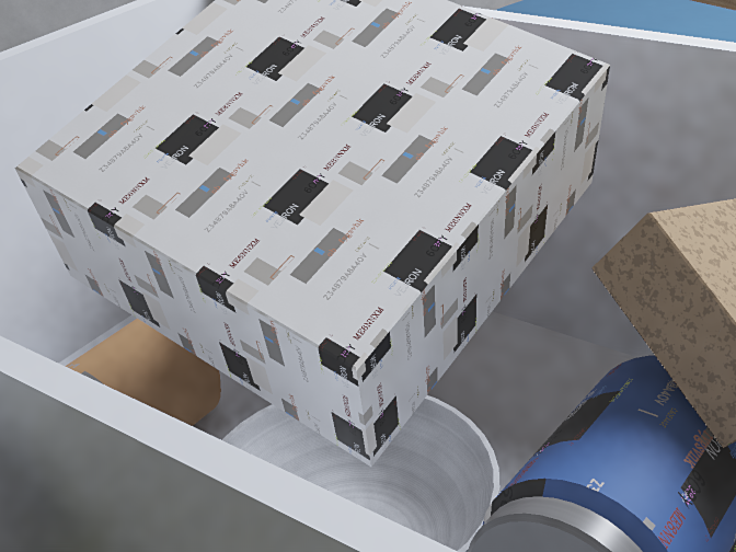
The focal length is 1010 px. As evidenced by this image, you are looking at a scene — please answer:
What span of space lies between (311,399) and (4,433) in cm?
11.1

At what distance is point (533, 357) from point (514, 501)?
12.36 inches

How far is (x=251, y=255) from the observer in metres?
0.370

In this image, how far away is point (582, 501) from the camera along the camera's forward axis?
1.177ft

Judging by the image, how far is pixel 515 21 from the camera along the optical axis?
0.606 meters

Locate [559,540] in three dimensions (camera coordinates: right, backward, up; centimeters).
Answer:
(6.6, -35.0, -9.2)

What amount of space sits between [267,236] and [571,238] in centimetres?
33.0

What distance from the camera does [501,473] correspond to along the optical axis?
0.588 m

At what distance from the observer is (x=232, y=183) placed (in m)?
0.392

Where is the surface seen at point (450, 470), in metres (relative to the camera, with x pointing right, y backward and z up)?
(0.046, -0.560, -0.108)

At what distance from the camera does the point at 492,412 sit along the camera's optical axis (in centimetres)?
63.5

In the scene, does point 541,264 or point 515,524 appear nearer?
point 515,524

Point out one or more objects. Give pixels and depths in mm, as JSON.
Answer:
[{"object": "box", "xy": [324, 193], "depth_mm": 385}]

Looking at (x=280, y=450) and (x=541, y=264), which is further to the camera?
(x=541, y=264)

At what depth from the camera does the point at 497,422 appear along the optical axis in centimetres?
62.7

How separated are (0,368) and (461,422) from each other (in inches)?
11.12

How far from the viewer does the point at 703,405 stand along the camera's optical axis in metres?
0.396
